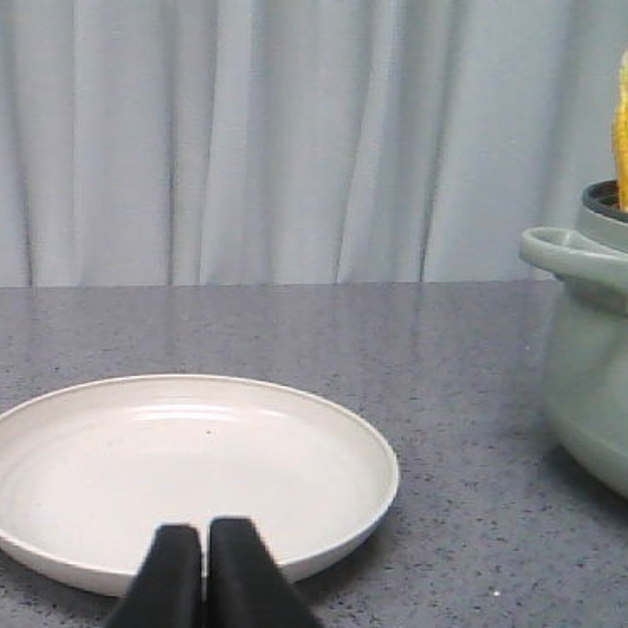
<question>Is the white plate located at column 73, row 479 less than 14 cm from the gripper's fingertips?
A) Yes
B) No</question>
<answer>B</answer>
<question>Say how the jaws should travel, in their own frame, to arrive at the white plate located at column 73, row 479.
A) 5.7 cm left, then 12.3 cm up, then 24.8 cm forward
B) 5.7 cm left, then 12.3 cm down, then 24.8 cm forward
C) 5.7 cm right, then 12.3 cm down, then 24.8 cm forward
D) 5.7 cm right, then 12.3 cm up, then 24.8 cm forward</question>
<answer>B</answer>
